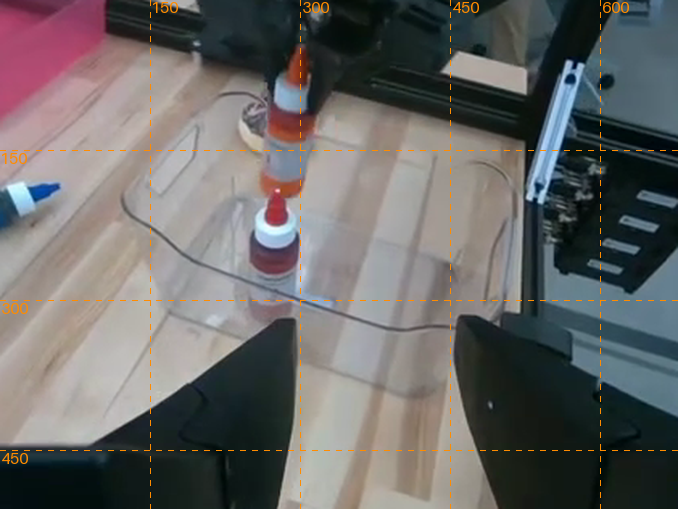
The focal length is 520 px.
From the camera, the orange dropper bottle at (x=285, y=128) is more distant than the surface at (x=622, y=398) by 11 inches.
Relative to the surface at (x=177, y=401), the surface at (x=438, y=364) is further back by 13 inches.
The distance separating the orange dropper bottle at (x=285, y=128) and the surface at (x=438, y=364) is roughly 8 inches.
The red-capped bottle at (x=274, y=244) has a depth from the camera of 14 inches.
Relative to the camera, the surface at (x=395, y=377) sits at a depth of 16 inches.
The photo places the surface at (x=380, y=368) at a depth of 16 inches.
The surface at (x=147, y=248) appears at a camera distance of 17 inches.
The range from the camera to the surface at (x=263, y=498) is 3 inches.
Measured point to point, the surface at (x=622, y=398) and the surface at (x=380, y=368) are 13 inches apart.
